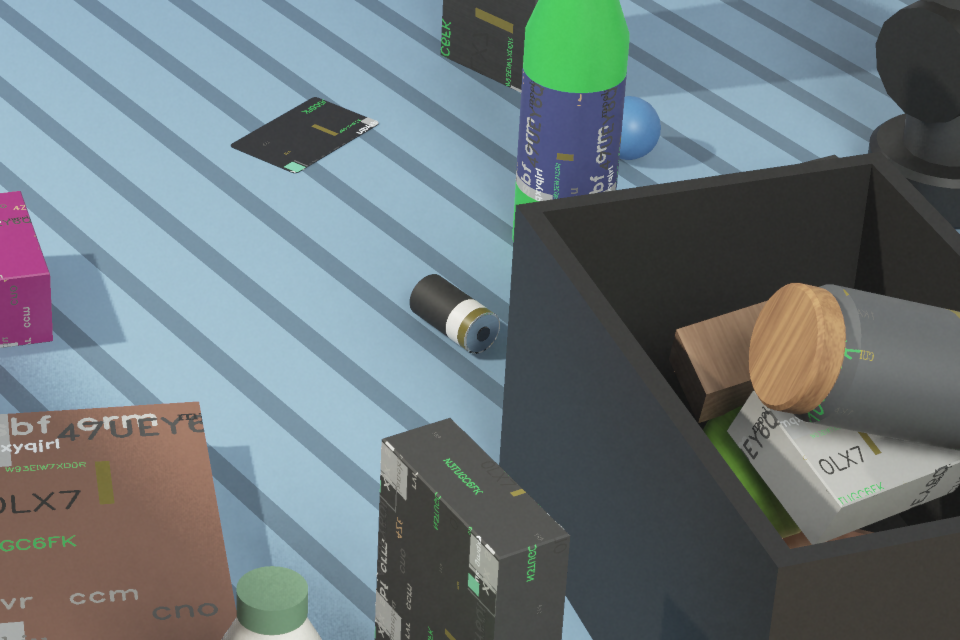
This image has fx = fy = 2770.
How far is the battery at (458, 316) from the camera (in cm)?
160.4
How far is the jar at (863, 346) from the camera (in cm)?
124.4
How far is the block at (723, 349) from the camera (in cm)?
132.3
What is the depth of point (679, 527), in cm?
121.4
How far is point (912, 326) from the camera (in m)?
1.232
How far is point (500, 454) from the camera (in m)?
1.434
